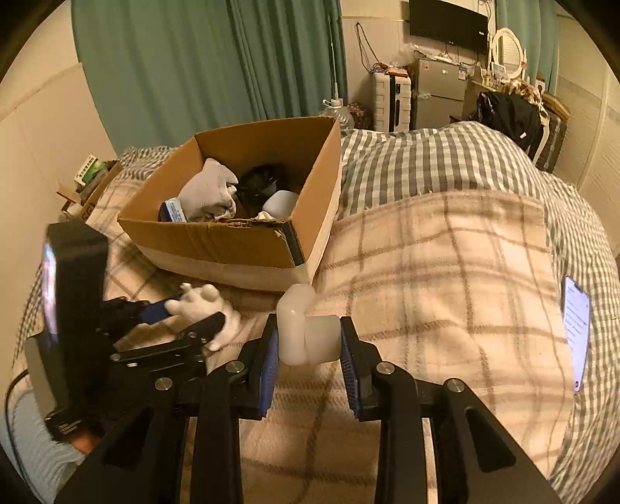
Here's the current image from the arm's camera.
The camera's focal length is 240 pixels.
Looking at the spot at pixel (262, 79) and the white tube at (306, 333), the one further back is the spot at pixel (262, 79).
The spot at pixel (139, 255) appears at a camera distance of 265 millimetres.
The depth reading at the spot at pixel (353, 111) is 1583 millimetres.
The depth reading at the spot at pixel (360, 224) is 253 millimetres.
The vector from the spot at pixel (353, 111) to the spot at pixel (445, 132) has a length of 1639 millimetres.
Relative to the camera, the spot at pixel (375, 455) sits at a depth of 81 millimetres.
